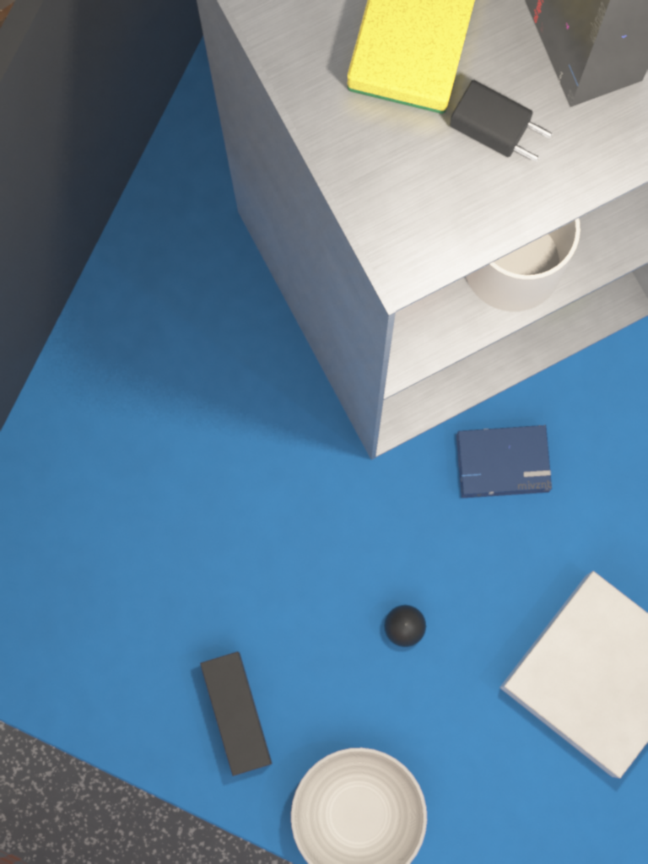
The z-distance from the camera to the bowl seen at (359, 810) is 1.69 m.
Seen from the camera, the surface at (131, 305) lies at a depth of 1.79 m.
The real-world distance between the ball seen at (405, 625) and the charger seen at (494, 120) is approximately 0.68 m.
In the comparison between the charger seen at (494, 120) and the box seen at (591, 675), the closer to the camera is the charger.
